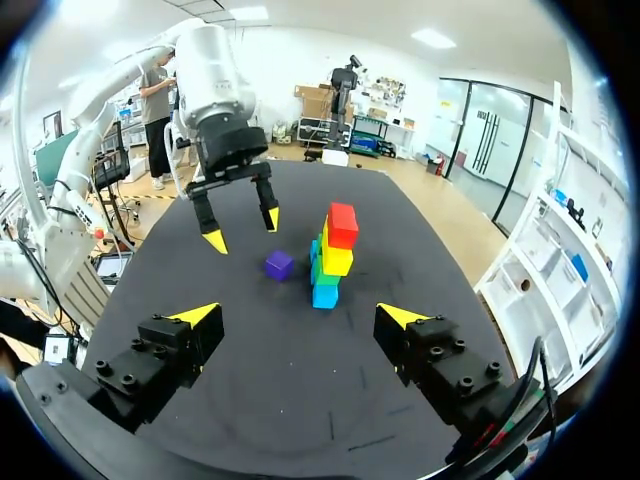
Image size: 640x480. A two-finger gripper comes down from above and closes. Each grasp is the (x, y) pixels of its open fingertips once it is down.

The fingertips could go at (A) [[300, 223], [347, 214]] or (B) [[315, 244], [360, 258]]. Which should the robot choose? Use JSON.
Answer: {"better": "B", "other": "slips"}

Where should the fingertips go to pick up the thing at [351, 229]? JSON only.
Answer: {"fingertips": [[318, 238], [359, 244]]}

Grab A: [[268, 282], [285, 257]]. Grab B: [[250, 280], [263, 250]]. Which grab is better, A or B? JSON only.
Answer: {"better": "A", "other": "misses"}

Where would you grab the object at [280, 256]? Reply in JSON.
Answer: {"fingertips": [[263, 265], [290, 280]]}

